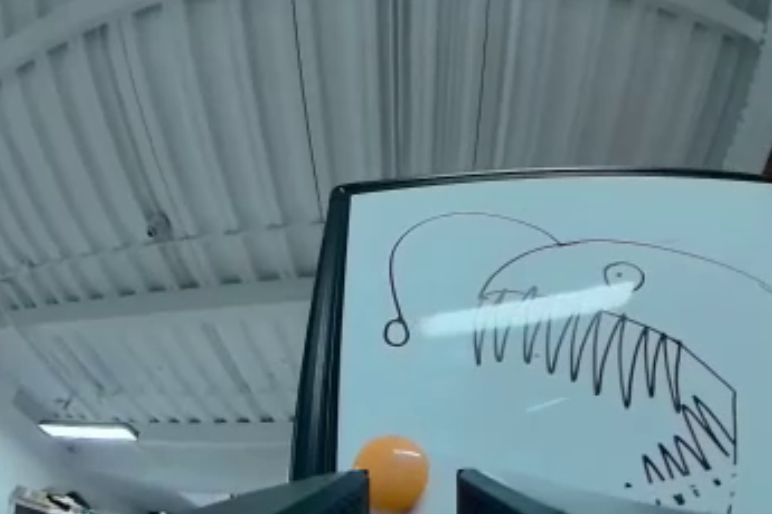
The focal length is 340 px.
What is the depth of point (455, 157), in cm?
145.6
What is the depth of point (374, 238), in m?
0.26
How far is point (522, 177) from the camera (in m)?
0.32
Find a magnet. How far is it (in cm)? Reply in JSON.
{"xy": [390, 470], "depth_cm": 12.1}
